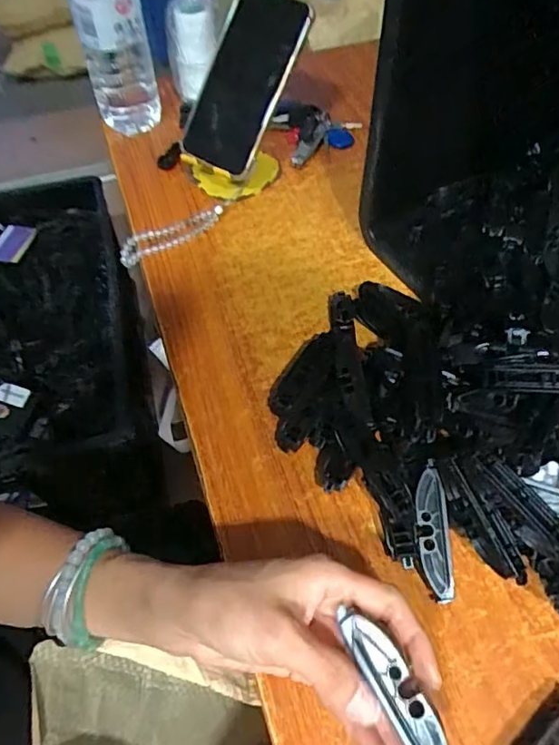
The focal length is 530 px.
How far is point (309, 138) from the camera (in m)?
0.594
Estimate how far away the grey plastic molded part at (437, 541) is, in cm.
32.7
